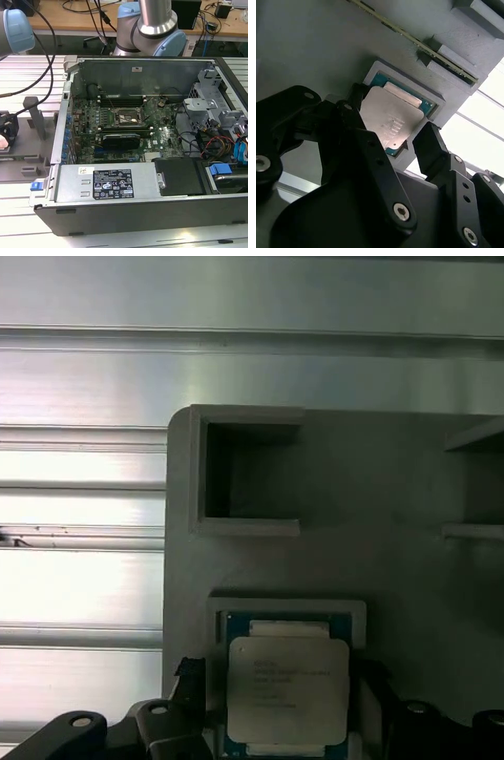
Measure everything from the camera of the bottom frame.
> Please identify which of the cpu at (287, 689) and the slatted aluminium table at (46, 592) is nearest the camera.
the cpu
> I'm checking: the grey holder tray at (391, 498) further than 400 millimeters from the camera?
no
> How much is the distance from the cpu at (287, 689) to the slatted aluminium table at (46, 592)? [mm]
102 millimeters
> I'm wondering how far the surface at (272, 668) is from the grey holder tray at (391, 498). [mm]
77 millimeters
